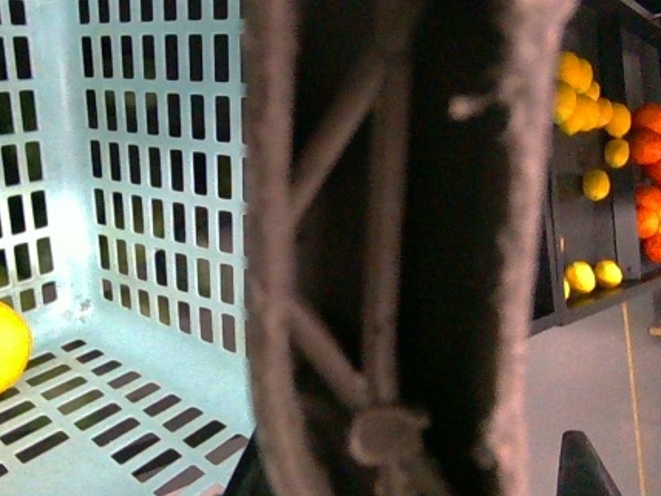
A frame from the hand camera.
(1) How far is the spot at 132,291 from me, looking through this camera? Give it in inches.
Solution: 13
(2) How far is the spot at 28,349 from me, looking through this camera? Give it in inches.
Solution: 12
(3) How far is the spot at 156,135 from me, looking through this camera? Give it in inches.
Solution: 12
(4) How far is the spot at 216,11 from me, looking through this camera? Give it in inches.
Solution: 10
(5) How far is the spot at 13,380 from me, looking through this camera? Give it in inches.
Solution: 11
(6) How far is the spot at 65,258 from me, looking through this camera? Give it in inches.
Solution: 13
